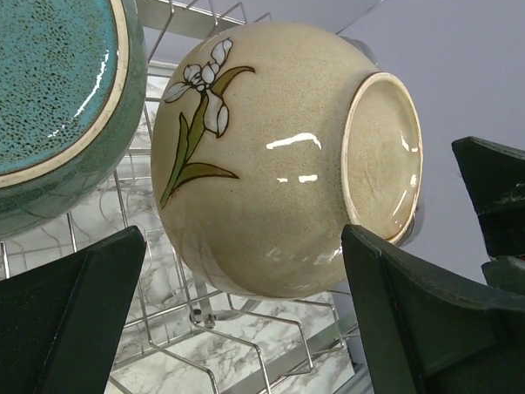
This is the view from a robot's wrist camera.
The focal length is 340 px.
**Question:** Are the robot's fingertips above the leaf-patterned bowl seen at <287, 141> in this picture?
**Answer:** No.

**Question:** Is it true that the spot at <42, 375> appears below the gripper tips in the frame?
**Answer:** Yes.

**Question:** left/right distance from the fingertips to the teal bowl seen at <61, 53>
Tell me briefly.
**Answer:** Roughly 5.3 cm to the left for the teal bowl seen at <61, 53>.

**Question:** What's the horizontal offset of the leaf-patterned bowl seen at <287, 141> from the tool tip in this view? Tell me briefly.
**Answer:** Approximately 2.1 cm to the right.

